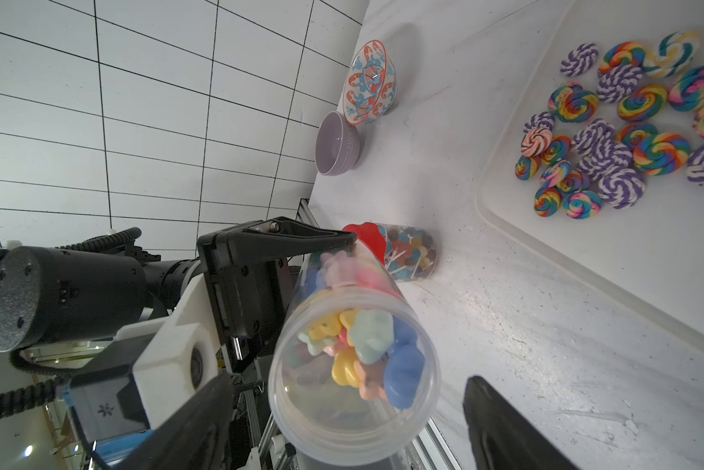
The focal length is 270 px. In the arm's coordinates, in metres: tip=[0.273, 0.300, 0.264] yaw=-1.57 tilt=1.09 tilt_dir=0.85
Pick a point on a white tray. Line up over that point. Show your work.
White tray: at (655, 254)
Where the gripper would land: (383, 381)
Error right in the picture ≈ 0.052 m
Error up in the picture ≈ 0.058 m
Picture right, in the arm's axes = (cos(yaw), sin(yaw)) = (cos(-1.57), sin(-1.57)) = (0.001, -1.000)
Picture up, in the arm's axes = (-sin(yaw), cos(yaw)) = (1.000, 0.001)
Move = error right × picture right + error up × picture up = 0.052 × (0.001, -1.000) + 0.058 × (1.000, 0.001) = (0.058, -0.052) m
Target = tip + move = (0.273, 0.300) + (0.058, -0.052) = (0.331, 0.248) m
Length of the move = √(0.058² + (-0.052)²) = 0.078 m
Lined up to begin with (within 0.02 m)? 0.078 ≥ 0.02, so no
